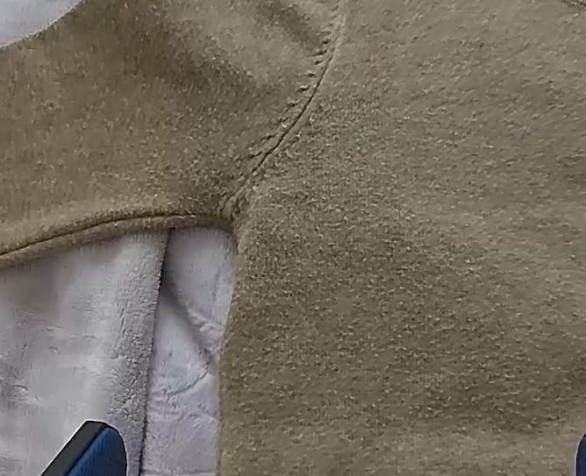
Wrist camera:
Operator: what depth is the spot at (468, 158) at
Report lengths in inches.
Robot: Roughly 9.2 in
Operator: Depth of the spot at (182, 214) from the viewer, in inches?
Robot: Roughly 9.7 in
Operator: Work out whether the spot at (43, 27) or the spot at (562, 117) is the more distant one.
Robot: The spot at (43, 27)
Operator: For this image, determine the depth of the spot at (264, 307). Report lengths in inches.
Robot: Roughly 9.0 in
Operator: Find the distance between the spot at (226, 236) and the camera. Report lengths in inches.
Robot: Roughly 9.8 in
